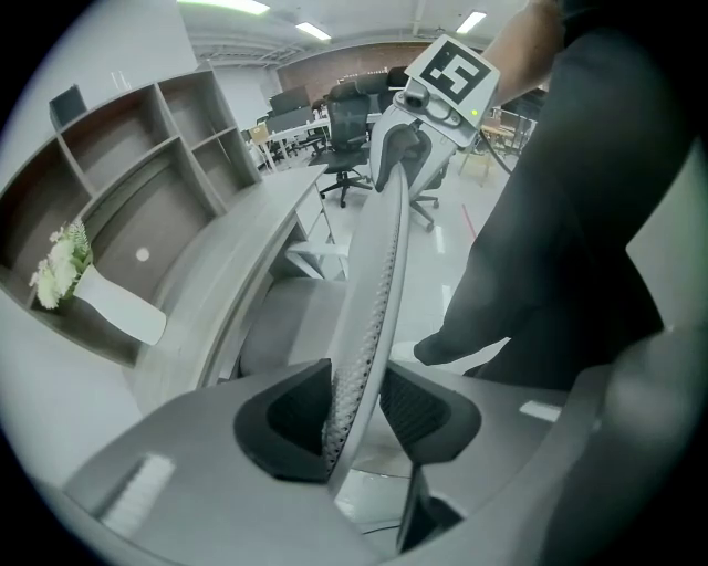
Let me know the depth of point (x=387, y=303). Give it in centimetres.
10.4 centimetres
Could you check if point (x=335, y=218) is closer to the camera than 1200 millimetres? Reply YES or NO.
NO
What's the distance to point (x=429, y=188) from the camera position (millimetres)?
1037 millimetres
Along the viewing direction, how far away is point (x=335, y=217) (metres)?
1.611 metres
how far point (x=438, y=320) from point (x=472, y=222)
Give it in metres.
1.071 metres
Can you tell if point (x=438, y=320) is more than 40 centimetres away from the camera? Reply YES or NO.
YES
